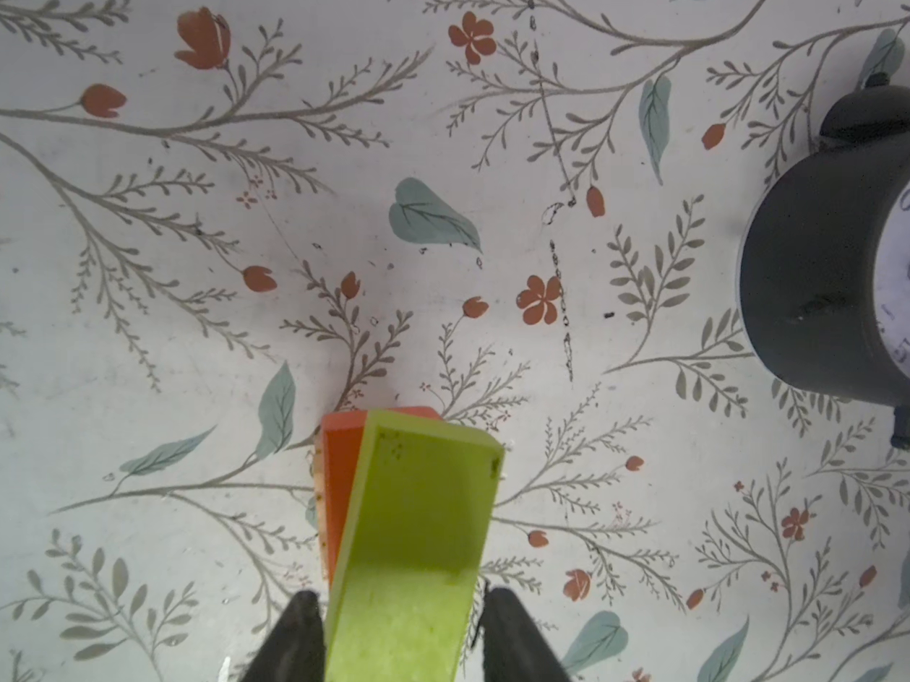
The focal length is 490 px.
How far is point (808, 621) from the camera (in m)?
0.206
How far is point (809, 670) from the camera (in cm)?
20.9
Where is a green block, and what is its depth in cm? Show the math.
Pixel: (427, 463)
Endpoints: (338, 557), (476, 586)
Size in pixels = √((476 - 338)² + (586 - 557)²) = 141 px
True size ≈ 3.1 cm
Depth = focal length × true size / size in pixels = 490 × 3.1 / 141 = 10.8 cm
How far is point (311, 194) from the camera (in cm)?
15.1
